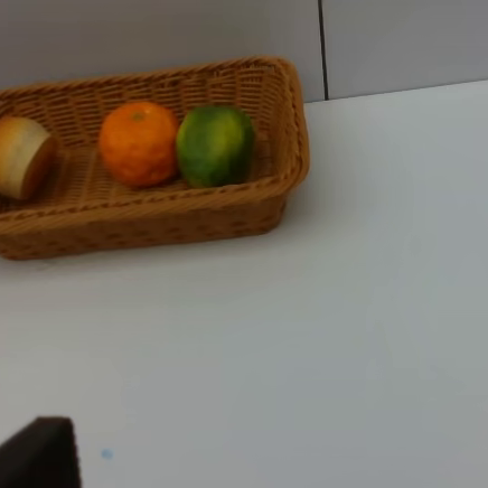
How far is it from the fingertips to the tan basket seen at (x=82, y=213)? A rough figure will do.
That's about 42 cm.
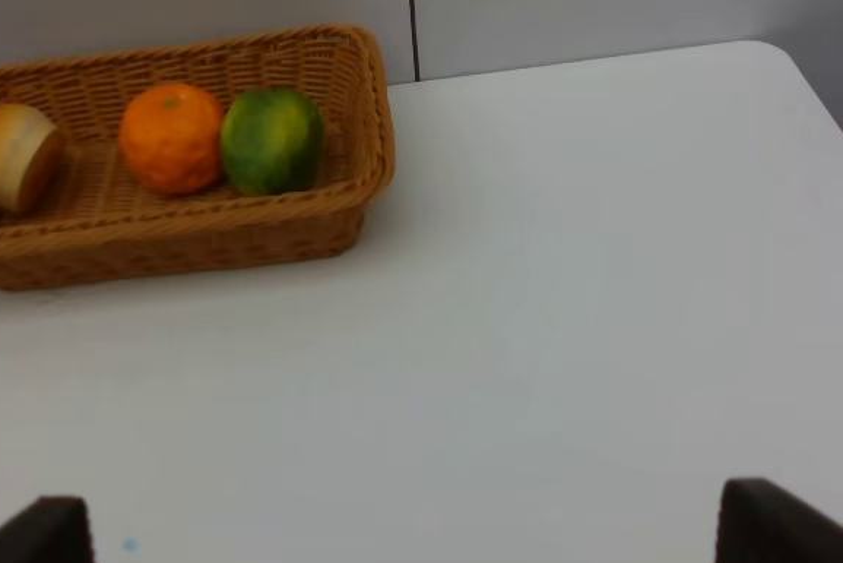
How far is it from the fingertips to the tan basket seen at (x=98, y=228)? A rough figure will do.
That's about 42 cm.
